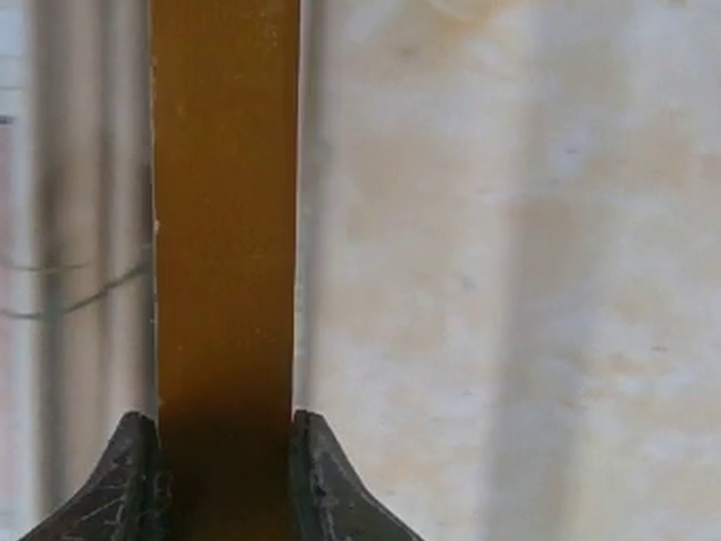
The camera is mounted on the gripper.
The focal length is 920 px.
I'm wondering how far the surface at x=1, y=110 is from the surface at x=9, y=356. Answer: Estimated: 11cm.
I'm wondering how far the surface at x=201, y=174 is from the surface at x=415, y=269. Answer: Estimated: 22cm.
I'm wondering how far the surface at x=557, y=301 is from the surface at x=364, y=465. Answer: Estimated: 10cm.
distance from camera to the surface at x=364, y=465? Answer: The surface at x=364, y=465 sits about 35cm away.
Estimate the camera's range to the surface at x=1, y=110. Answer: The depth is 38cm.
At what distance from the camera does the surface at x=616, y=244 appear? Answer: The surface at x=616, y=244 sits about 31cm away.
